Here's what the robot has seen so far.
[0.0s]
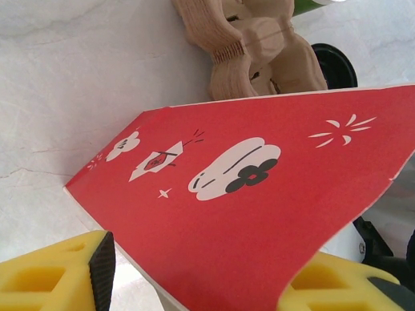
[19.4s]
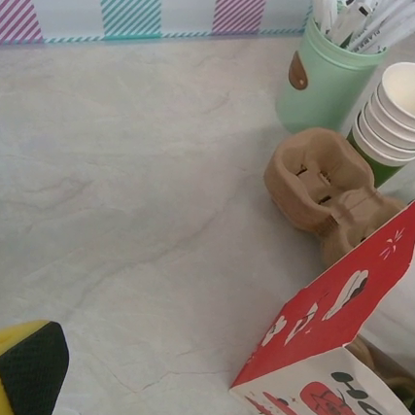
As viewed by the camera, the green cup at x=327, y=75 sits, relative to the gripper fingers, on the right.
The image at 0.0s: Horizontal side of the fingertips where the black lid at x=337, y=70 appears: right
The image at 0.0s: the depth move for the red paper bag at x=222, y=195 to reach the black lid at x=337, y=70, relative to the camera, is farther
